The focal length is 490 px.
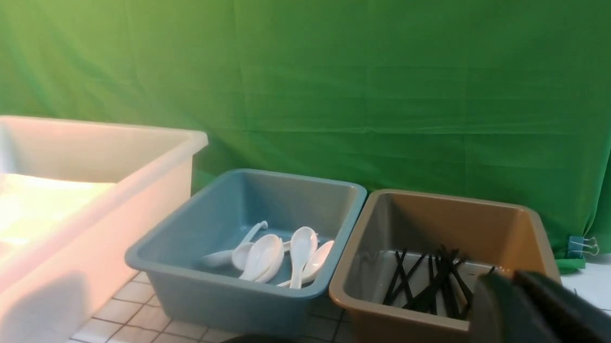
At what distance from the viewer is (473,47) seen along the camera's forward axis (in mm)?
624

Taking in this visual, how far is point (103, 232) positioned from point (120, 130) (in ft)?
0.920

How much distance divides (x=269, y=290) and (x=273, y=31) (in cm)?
37.0

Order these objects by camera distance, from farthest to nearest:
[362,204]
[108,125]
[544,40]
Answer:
[108,125]
[362,204]
[544,40]

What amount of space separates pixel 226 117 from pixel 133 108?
0.159 m

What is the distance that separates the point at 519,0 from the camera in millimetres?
588

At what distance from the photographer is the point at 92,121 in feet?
2.744

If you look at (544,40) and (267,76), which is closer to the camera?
(544,40)

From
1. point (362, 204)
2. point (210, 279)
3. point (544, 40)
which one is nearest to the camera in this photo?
point (210, 279)

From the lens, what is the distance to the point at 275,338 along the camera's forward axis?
541 millimetres

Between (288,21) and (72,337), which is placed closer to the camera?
(72,337)

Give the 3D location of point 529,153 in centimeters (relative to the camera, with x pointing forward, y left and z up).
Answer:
(66.1, -30.8, 2.5)

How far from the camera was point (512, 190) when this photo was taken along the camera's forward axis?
690mm

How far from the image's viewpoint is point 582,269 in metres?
0.714

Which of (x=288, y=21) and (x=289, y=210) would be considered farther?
(x=289, y=210)

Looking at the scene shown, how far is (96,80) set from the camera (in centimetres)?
80.0

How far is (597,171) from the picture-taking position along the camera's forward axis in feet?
2.120

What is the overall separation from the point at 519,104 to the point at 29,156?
78.4 centimetres

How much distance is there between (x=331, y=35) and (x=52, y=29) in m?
0.441

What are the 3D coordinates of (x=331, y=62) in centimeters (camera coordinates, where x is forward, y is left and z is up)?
(68.3, -3.6, 15.1)

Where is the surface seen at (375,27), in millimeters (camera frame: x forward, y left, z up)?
(647, -93, 190)

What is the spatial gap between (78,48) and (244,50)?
0.899 ft

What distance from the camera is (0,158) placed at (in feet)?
2.778
